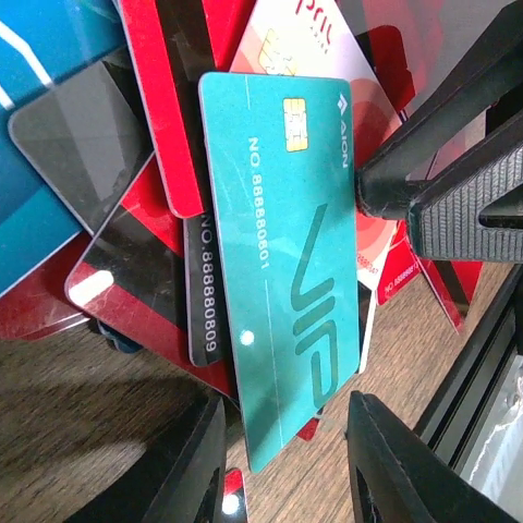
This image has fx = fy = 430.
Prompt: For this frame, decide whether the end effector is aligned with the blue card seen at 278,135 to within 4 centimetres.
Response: no

